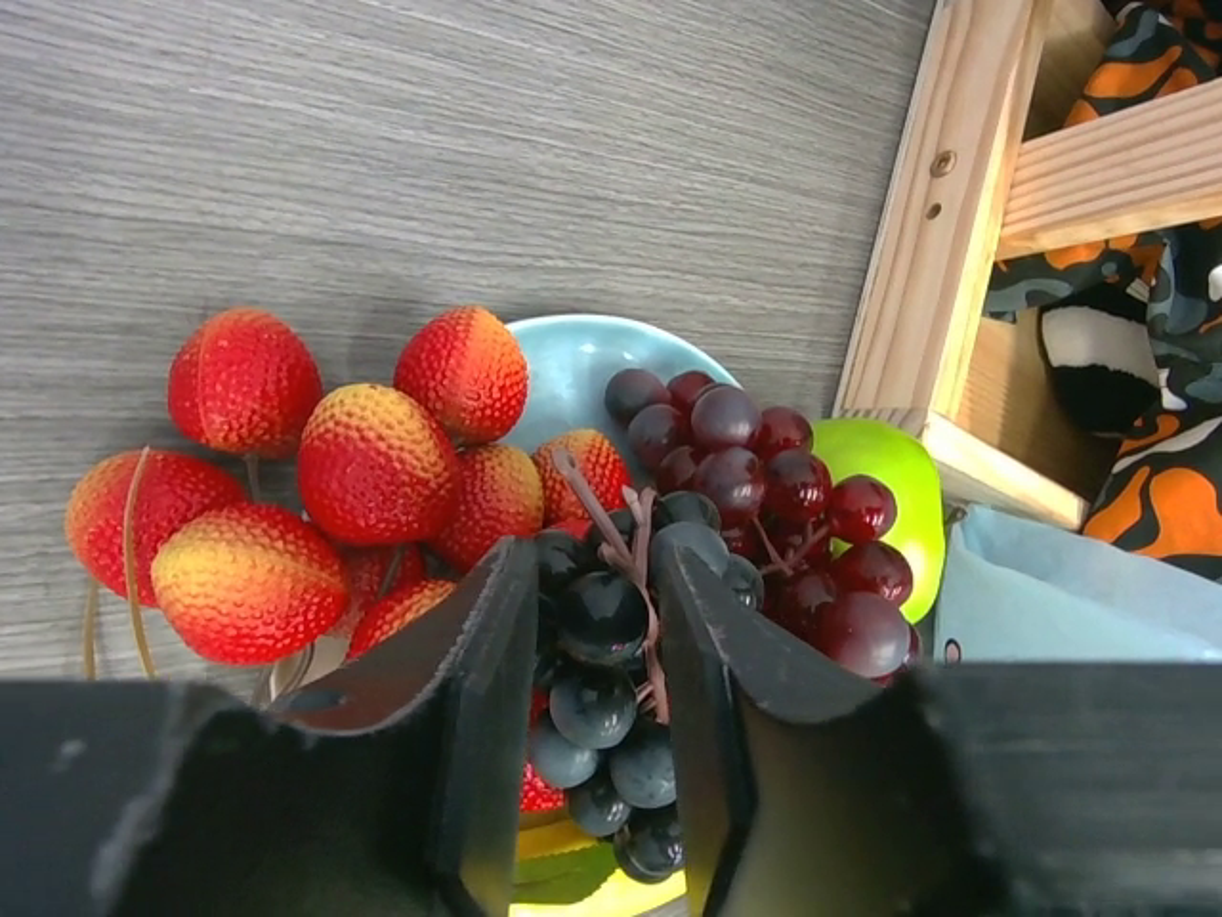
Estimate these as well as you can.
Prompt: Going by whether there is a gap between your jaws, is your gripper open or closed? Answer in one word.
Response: Open

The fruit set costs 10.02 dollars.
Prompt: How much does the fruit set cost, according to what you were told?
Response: 10.02 dollars

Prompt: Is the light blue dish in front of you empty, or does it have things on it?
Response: It has fruit on it.

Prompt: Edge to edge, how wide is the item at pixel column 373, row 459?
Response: 36 mm

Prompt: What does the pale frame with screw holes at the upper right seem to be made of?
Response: Light-coloured wood

